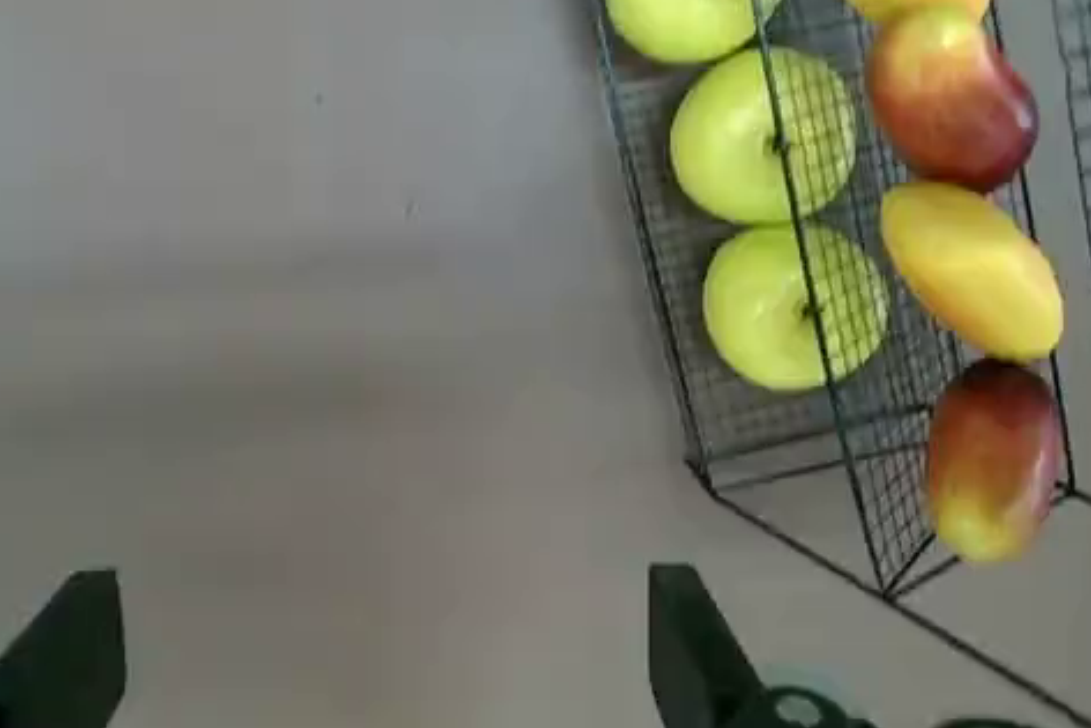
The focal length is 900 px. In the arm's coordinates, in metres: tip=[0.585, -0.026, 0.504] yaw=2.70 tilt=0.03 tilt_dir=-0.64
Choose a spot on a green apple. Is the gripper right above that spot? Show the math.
Green apple: at (729, 153)
Going straight down, the gripper lands at: (455, 262)
Offset right in the picture ≈ 0.166 m
Offset up in the picture ≈ 0.074 m
Picture right, in the arm's axes = (cos(yaw), sin(yaw)) = (cos(2.70), sin(2.70)) = (-0.904, 0.427)
Picture up, in the arm's axes = (-sin(yaw), cos(yaw)) = (-0.427, -0.904)
Move = offset right × picture right + offset up × picture up = 0.166 × (-0.904, 0.427) + 0.074 × (-0.427, -0.904) = (-0.182, 0.004) m
Target = tip + move = (0.585, -0.026) + (-0.182, 0.004) = (0.403, -0.022) m
Distance to move = √((-0.182)² + 0.004²) = 0.182 m
Lined up (within 0.02 m)? 0.182 ≥ 0.02, so no
